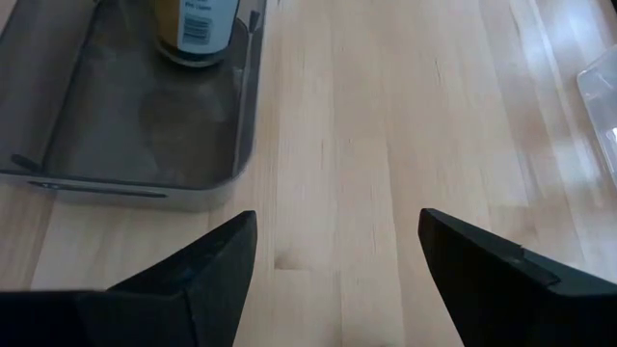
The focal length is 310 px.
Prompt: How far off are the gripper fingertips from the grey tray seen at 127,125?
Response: Around 187mm, I'd say.

